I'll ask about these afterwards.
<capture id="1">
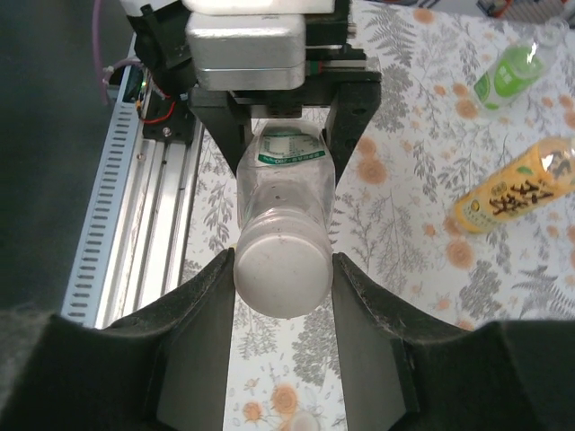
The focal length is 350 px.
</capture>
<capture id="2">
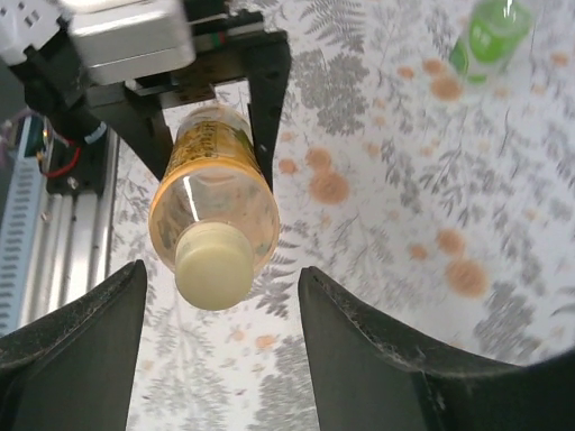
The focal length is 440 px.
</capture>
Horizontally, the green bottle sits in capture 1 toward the right.
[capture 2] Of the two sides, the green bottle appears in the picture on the right.
